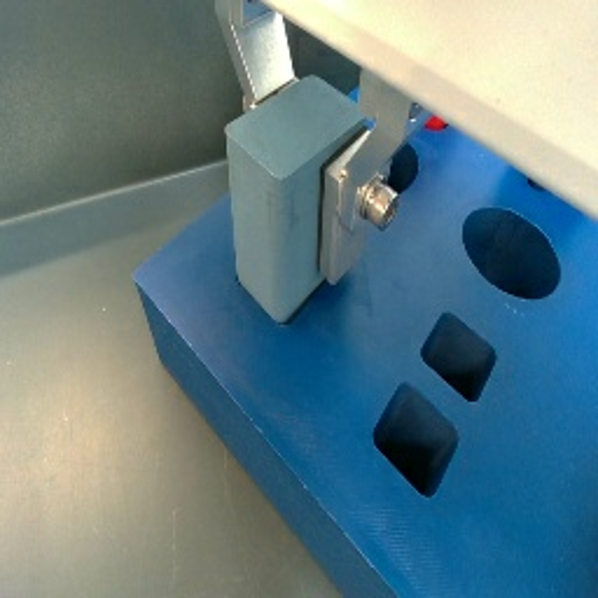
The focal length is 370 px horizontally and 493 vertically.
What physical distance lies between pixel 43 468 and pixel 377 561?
0.138m

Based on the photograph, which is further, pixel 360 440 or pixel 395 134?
pixel 360 440

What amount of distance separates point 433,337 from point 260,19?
10.6cm

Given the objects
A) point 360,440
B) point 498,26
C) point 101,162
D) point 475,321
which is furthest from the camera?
point 101,162

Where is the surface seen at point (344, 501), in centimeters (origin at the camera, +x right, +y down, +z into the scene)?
(1.5, 4.4, 10.5)

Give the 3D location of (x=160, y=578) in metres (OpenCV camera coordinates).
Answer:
(-0.050, 0.079, 0.136)

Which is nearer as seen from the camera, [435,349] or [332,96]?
[332,96]

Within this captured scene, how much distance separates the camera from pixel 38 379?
170 mm

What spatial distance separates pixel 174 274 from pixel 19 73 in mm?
138

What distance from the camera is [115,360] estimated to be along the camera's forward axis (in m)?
0.177

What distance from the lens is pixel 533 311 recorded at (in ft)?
0.475

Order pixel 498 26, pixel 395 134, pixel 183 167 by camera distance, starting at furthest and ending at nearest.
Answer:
pixel 183 167 > pixel 395 134 > pixel 498 26

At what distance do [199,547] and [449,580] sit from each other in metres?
0.092

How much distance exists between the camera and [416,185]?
17.8cm

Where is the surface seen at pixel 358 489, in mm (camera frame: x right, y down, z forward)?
(20, 42, 107)

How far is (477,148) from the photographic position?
0.642 feet

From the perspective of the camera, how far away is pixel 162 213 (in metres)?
0.227

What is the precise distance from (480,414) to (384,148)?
7.5 centimetres

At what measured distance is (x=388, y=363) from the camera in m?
0.129

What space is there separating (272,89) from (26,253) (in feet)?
0.551

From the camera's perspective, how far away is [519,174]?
7.45 inches

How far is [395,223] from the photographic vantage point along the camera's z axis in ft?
0.536
